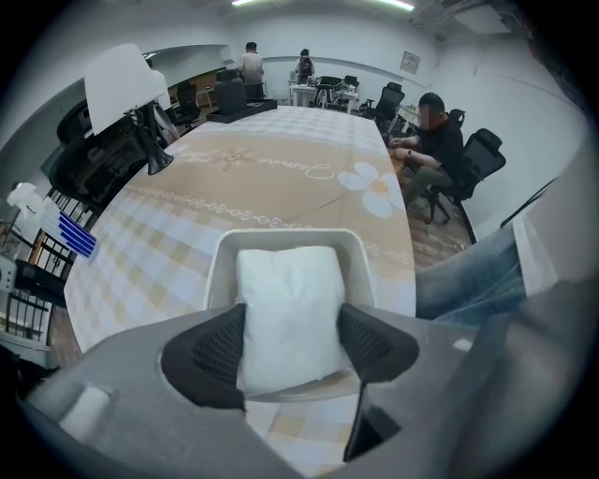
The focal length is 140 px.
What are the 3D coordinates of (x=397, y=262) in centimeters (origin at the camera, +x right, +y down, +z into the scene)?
(14.7, 3.7, 17.9)

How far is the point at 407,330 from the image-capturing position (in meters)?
0.04

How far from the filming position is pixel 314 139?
366 millimetres

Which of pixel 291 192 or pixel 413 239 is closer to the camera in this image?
pixel 291 192

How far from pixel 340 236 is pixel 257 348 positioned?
110mm

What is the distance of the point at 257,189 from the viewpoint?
0.804 feet

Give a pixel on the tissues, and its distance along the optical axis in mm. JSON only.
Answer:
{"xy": [288, 290], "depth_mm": 93}

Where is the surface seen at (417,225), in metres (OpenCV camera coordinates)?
(1.276, -0.120, 1.214)

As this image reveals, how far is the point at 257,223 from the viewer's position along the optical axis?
20.7 cm

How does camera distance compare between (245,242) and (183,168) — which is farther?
(183,168)

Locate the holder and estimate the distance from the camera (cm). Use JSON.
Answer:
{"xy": [216, 272], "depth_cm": 10.7}

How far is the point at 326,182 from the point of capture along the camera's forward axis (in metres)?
0.26

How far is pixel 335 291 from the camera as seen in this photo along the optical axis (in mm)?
95

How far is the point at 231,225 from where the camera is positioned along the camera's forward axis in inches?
8.00

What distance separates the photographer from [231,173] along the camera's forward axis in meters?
0.27

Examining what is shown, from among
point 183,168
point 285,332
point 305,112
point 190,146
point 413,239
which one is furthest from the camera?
point 413,239

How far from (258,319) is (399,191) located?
1.125 feet

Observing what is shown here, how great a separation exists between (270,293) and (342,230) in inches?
3.22

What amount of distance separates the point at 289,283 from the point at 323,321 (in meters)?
0.03
